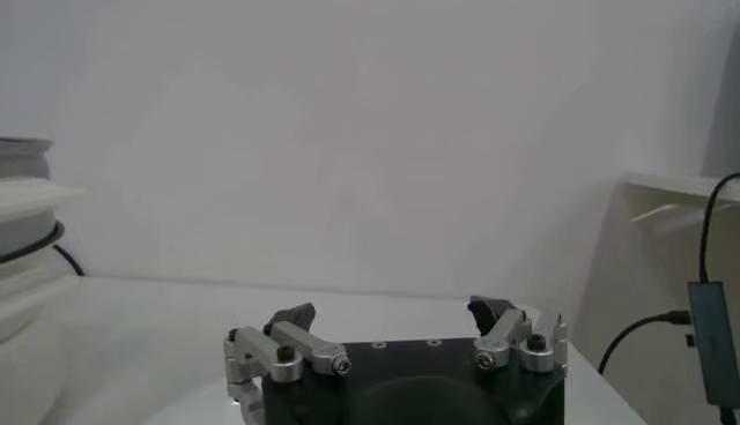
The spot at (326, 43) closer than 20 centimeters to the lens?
No
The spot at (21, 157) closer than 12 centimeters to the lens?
No
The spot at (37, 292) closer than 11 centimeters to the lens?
No
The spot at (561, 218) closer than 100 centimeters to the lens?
Yes
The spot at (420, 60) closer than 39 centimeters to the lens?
No
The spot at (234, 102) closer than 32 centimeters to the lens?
No
